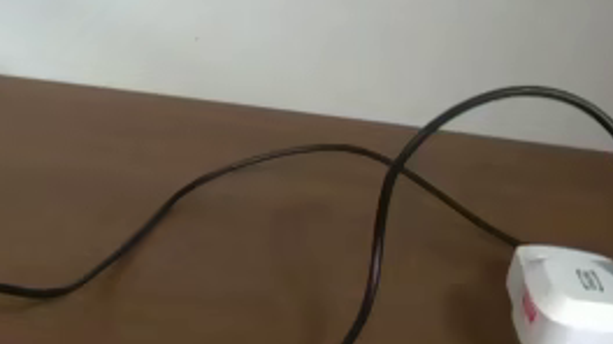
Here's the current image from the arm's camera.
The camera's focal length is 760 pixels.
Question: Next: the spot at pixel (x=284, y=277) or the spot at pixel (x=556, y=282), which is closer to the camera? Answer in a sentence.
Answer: In the comparison between the spot at pixel (x=284, y=277) and the spot at pixel (x=556, y=282), the closer to the camera is the spot at pixel (x=556, y=282).

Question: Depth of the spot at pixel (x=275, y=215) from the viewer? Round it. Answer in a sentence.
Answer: The depth of the spot at pixel (x=275, y=215) is 19 inches.

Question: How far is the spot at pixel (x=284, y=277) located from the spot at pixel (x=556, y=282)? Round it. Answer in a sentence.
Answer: The Euclidean distance from the spot at pixel (x=284, y=277) to the spot at pixel (x=556, y=282) measures 6 inches.

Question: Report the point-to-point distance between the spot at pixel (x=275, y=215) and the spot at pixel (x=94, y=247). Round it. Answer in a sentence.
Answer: The Euclidean distance from the spot at pixel (x=275, y=215) to the spot at pixel (x=94, y=247) measures 5 inches.

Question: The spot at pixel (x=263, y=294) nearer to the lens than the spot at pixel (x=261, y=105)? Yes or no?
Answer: Yes.

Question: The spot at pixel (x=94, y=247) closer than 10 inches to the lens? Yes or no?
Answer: No.

